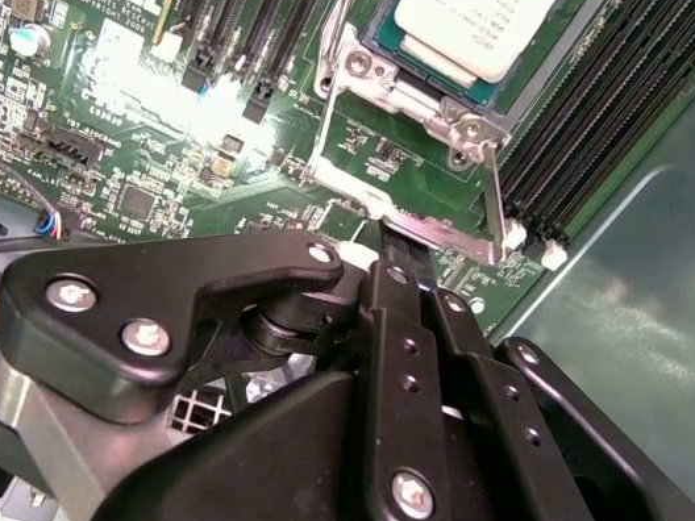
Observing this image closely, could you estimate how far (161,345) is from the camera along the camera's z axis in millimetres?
70

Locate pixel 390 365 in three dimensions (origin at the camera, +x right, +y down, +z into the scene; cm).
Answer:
(0.7, 1.7, 8.5)

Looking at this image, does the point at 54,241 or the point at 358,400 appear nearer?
the point at 358,400

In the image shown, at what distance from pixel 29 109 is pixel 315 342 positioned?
5.58 inches

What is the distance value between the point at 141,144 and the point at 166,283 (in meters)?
0.126

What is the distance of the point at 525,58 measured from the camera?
0.178 meters

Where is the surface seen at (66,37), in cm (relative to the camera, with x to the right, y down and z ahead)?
(-9.2, -7.3, 17.1)

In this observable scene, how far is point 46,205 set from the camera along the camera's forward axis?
0.183 m

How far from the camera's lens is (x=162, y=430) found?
0.232ft

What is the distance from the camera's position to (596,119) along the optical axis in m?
0.190

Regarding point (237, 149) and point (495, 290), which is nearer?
point (237, 149)

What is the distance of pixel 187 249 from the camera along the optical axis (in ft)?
0.305

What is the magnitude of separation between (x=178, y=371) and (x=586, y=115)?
175 mm

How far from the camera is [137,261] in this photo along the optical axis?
0.274 feet

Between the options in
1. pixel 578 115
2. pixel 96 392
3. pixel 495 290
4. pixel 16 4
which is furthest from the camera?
pixel 495 290

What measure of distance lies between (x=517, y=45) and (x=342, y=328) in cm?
11.5

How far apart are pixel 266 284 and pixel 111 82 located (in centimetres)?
12.2

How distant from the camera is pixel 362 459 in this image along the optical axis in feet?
0.215

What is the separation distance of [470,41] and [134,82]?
11.3 centimetres

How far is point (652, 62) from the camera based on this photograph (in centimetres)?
18.0

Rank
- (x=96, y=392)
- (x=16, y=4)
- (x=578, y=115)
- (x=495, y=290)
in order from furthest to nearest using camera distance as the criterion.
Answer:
(x=495, y=290) → (x=578, y=115) → (x=16, y=4) → (x=96, y=392)

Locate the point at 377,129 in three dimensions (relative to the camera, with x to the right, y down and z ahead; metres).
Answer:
(0.011, -0.048, 0.191)

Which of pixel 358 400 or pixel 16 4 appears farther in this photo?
pixel 16 4
